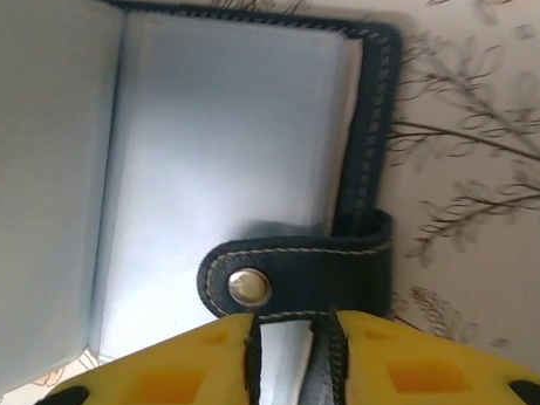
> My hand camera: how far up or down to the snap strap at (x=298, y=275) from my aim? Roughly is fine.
The snap strap at (x=298, y=275) is 6mm up.
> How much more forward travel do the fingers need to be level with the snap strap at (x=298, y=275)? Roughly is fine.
Roughly 11mm ahead of the tips.
